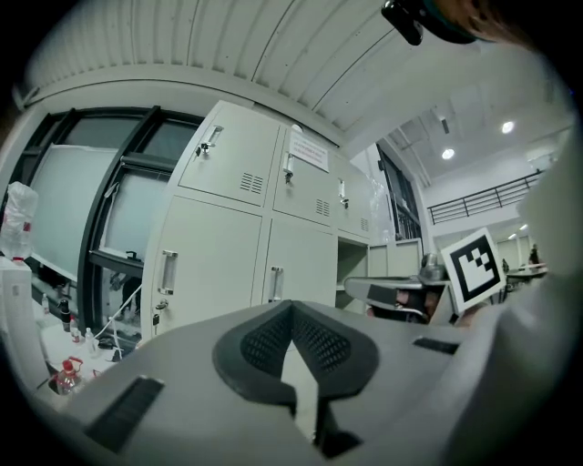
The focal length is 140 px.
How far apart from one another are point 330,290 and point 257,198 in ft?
1.362

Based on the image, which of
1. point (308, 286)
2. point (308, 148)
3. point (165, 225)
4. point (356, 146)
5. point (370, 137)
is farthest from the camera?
point (356, 146)

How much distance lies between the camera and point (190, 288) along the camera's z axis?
0.942 feet

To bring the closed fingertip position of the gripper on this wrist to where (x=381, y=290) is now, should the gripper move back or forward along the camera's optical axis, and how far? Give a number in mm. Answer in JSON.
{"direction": "forward", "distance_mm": 27}

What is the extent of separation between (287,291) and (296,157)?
0.517 metres

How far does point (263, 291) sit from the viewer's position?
0.373 metres

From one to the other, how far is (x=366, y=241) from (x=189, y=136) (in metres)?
1.857

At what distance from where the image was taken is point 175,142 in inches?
39.56

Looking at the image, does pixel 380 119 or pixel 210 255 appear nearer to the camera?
pixel 210 255

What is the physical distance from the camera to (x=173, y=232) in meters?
0.290

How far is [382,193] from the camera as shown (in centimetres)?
102.0

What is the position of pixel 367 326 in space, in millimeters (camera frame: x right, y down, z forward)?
(43, 52, 63)

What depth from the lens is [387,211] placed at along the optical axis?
1.005 metres

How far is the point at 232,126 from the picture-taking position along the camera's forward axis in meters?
0.420

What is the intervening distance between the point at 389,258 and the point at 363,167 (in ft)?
5.655

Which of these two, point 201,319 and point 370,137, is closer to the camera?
point 201,319

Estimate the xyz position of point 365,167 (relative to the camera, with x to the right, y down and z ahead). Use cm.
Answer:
(113.1, -100.7, 181.2)

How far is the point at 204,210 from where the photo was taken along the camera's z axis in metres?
0.338

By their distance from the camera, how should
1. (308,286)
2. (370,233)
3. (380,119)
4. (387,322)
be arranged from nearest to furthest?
(387,322), (308,286), (370,233), (380,119)

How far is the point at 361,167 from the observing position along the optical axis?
1725mm

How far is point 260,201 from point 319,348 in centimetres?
40.6

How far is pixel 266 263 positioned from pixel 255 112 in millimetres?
634

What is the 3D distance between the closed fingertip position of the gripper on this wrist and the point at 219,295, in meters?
0.303

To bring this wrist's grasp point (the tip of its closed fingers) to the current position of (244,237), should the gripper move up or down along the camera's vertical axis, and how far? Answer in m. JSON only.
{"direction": "up", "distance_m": 0.044}

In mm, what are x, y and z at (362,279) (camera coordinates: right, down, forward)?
(91, 59, 160)

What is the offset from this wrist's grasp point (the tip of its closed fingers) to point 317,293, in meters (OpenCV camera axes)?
(0.086, 0.157, 0.346)

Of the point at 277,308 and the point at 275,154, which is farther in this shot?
the point at 275,154
